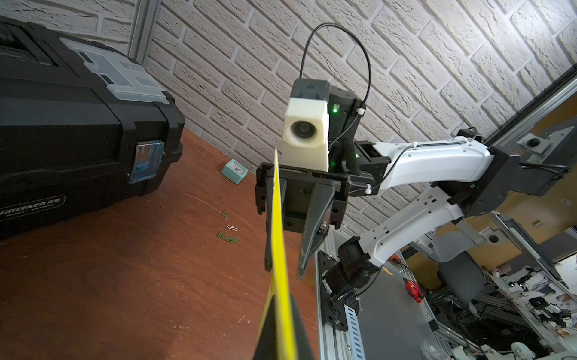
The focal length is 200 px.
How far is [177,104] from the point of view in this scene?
65.7 cm

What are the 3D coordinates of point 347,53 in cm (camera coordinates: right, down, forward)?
(17.3, -33.8, 55.3)

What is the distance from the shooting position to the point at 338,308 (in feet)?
1.592

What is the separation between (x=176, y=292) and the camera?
12.50 inches

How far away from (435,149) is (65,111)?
0.499 m

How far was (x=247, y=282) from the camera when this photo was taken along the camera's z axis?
15.86 inches

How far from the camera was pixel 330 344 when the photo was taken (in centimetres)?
42.0

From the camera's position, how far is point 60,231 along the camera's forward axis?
28.4cm

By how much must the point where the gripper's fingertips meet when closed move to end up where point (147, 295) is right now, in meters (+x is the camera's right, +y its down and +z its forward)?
(-0.199, 0.099, 0.198)

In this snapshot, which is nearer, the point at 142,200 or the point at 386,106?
the point at 142,200

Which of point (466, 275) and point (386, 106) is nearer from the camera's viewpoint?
point (386, 106)

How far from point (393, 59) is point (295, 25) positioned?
27.8 cm

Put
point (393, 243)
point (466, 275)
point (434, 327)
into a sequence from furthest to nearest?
point (466, 275), point (434, 327), point (393, 243)

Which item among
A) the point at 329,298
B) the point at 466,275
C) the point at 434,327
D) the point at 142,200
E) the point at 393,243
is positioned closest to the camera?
the point at 142,200

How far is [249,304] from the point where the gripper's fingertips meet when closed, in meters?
0.327

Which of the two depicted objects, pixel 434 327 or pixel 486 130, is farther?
pixel 434 327

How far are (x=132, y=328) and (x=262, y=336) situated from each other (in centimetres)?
29.8

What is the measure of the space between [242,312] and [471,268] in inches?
66.44

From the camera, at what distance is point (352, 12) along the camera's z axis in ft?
1.685

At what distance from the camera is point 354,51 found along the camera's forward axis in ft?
1.799

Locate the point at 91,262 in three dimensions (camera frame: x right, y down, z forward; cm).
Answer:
(-26.8, 10.0, 28.1)

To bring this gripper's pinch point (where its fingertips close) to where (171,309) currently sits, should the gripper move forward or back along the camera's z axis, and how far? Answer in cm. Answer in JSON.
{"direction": "forward", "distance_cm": 20.4}

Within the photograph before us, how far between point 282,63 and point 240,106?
0.174 m

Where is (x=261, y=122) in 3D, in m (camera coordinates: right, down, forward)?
(-0.075, -0.190, 0.658)

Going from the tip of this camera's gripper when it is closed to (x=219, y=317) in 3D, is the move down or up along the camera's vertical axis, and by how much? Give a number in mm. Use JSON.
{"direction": "down", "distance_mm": 151}

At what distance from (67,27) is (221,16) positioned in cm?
33.0

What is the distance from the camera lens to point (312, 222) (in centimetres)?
19.1
